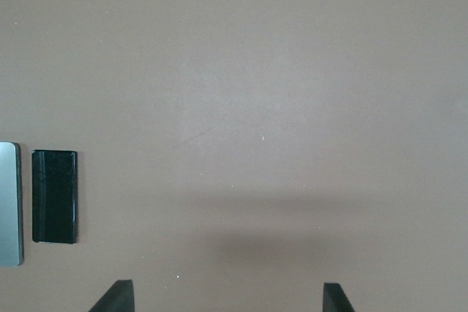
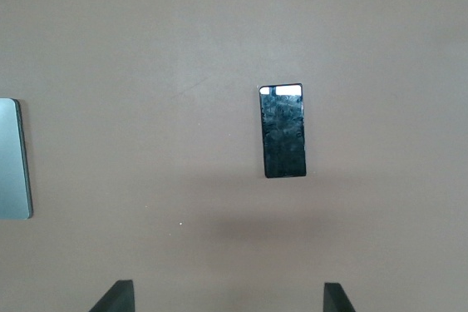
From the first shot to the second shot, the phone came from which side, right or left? Left.
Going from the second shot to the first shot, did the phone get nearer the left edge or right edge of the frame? Left edge.
